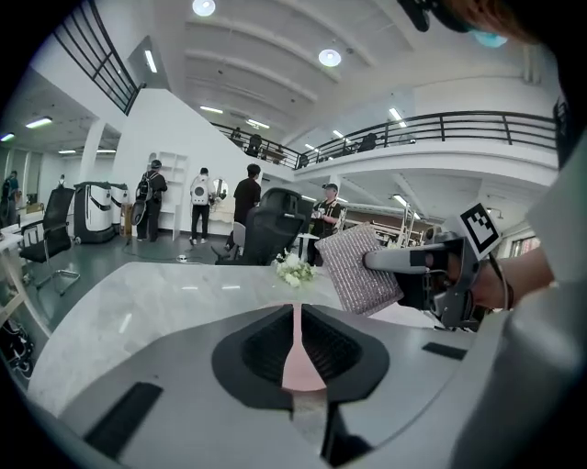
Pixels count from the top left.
Work out whether the point at (339, 161) or the point at (386, 190) is the more distant one. Answer: The point at (386, 190).
Along the viewing direction, how far away is the plate at pixel (295, 362)? Answer: 0.23 m.
From where this photo was taken, how far away is the scrubber at pixel (359, 270)? Answer: 0.17 m.
